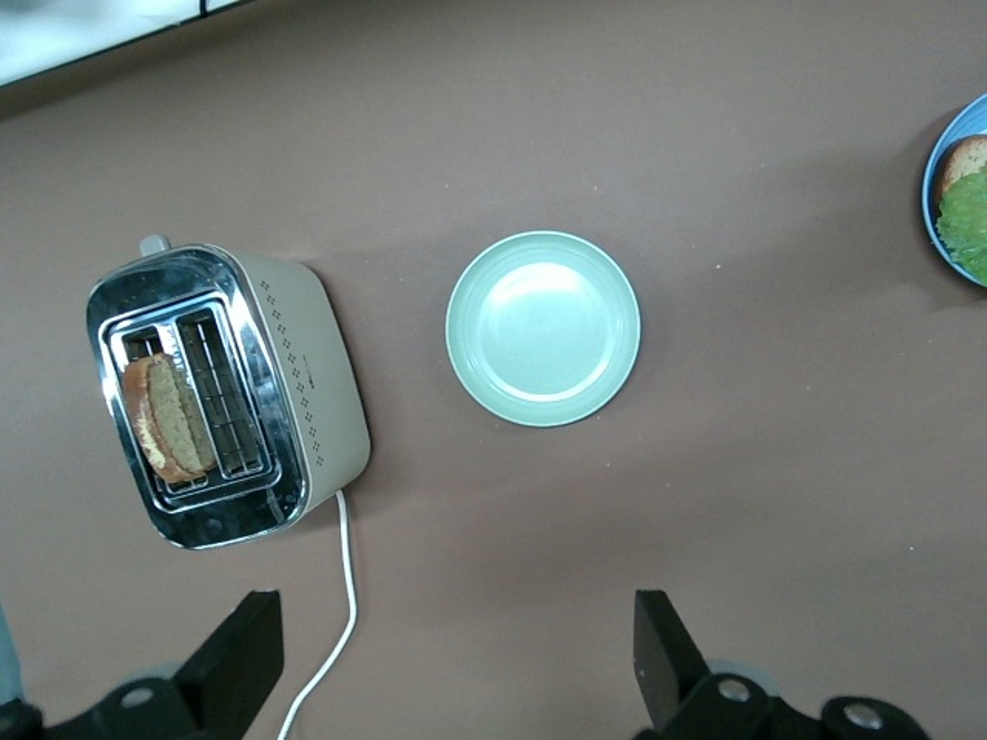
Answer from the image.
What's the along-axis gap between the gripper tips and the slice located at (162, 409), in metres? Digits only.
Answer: 0.298
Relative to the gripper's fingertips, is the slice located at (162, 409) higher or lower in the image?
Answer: higher
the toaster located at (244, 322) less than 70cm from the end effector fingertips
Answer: yes
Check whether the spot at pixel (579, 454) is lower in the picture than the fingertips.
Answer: no
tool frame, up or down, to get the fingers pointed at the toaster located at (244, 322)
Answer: up
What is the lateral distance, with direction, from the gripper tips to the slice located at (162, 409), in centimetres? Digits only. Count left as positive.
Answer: 25.1
